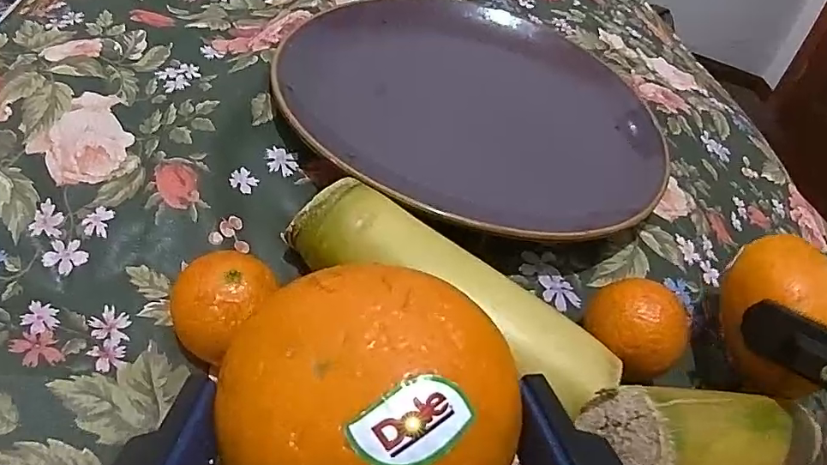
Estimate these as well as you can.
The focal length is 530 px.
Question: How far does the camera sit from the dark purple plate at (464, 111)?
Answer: Its depth is about 0.247 metres.

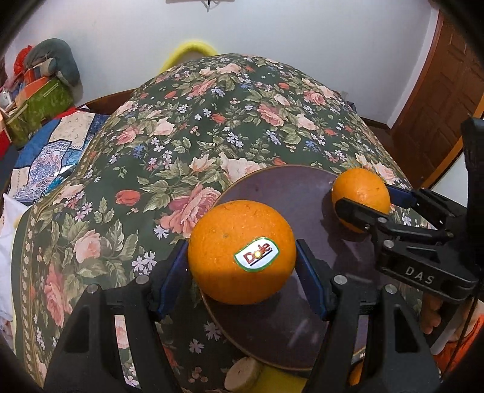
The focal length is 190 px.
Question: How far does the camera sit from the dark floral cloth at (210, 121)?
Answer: Its depth is about 0.263 metres.

